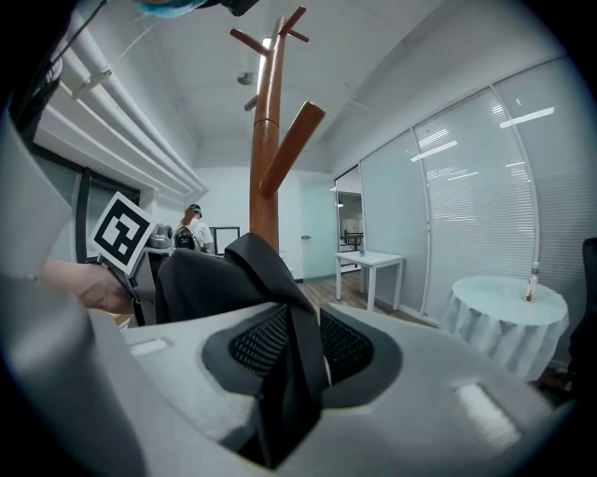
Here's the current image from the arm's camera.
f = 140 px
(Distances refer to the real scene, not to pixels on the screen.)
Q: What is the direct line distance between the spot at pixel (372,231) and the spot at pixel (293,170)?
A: 201.5 centimetres
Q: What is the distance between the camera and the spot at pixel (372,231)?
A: 215.8 centimetres
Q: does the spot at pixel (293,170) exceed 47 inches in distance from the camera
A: yes
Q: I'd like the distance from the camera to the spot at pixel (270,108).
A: 14.4 centimetres
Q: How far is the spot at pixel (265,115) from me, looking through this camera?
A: 14.2 centimetres
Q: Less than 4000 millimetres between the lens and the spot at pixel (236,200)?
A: yes
